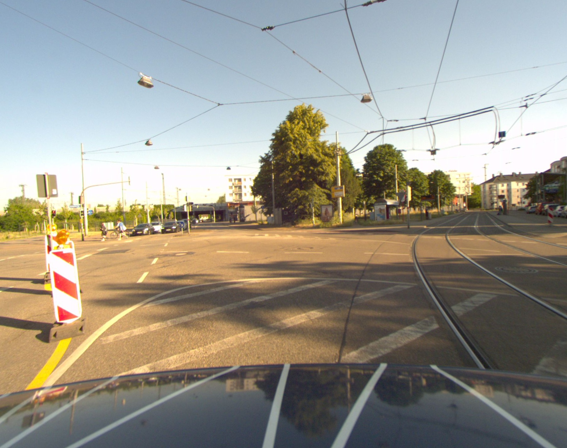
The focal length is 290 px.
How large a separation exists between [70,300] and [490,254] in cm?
1161

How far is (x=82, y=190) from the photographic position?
3257cm

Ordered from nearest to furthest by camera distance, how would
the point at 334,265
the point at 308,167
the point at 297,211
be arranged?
the point at 334,265
the point at 308,167
the point at 297,211

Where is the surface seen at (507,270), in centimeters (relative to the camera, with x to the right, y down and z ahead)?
(571, 117, 717)

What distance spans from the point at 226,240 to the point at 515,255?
1460 cm

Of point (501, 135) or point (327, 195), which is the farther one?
point (327, 195)

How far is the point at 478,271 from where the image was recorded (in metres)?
7.23

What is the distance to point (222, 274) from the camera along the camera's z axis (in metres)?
8.26

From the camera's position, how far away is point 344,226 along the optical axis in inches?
1201

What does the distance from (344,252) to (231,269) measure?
472 cm

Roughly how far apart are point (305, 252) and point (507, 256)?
6.94m

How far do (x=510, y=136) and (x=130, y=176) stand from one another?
29939mm

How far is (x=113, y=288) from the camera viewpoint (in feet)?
24.3

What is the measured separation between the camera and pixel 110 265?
36.8 ft

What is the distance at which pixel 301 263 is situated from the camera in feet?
30.3

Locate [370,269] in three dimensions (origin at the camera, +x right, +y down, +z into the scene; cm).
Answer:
(243, 127, 788)

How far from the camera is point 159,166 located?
3509cm

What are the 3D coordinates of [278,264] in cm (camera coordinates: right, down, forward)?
(-16, 132, 943)

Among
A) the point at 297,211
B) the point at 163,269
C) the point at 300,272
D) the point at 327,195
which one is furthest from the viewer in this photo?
the point at 327,195

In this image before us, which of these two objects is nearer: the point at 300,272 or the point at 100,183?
the point at 300,272

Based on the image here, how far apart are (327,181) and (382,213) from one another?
8.46 meters

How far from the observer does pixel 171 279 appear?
26.3 ft
